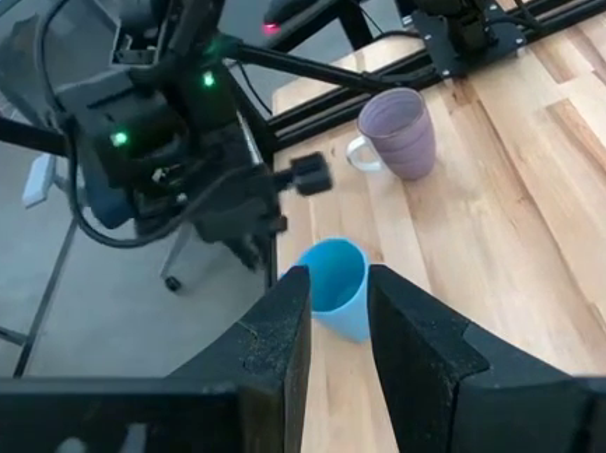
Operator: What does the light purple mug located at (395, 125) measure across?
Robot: 92 millimetres
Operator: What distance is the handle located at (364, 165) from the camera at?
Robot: 600 millimetres
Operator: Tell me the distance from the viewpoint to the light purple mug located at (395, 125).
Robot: 581 millimetres
